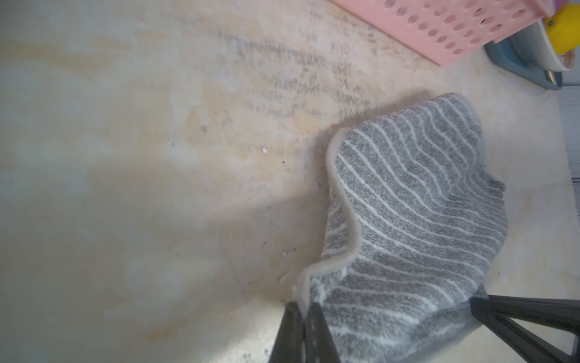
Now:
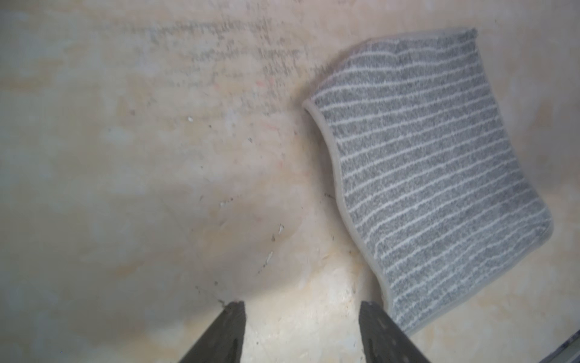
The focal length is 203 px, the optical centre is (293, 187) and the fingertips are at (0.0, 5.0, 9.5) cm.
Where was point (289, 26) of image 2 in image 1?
[365, 76]
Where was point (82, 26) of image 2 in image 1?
[163, 12]
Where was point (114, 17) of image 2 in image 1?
[201, 13]
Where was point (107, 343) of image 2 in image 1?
out of view
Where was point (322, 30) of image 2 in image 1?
[390, 88]
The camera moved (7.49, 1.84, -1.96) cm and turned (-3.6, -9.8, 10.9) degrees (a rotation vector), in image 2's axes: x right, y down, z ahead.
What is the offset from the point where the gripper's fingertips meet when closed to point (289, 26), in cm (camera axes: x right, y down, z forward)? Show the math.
Match in image 1: (365, 76)
Lens distortion: small
With the camera's turn undone = (365, 76) rotated by (3.6, 9.8, -10.9) degrees = (384, 33)
Disparity in x = 384 - 289 = 95 px
Pixels from centre = 384 - 293 = 91 px
Depth = (focal length * move right - pixels from centre * move ahead) / disparity = (203 * 7.49 - 91 * (-1.96)) / 95 = (1520.47 - (-178.36)) / 95 = 1698.83 / 95 = 17.9 cm
Right of the camera: about -0.4 cm
Down from the camera: about -13.3 cm
Offset = (right, down, depth) - fingertips = (-0.4, -13.3, 17.9) - (0.0, 5.0, 9.5) = (-0.4, -18.3, 8.4) cm
Between the fingers? no
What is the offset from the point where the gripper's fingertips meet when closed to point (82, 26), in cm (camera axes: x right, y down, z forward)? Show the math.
Match in image 1: (163, 12)
Lens distortion: small
With the camera's turn undone = (163, 12) rotated by (3.6, 9.8, -10.9) degrees = (173, 32)
Disparity in x = 173 - 82 = 91 px
Pixels from centre = 173 - 293 = -120 px
Depth = (focal length * move right - pixels from centre * move ahead) / disparity = (203 * 7.49 - (-120) * (-1.96)) / 91 = (1520.47 - 235.2) / 91 = 1285.27 / 91 = 14.1 cm
Right of the camera: about -14.7 cm
Down from the camera: about -10.5 cm
Offset = (right, down, depth) - fingertips = (-14.7, -10.5, 14.1) - (0.0, 5.0, 9.5) = (-14.7, -15.5, 4.6) cm
Between the fingers? no
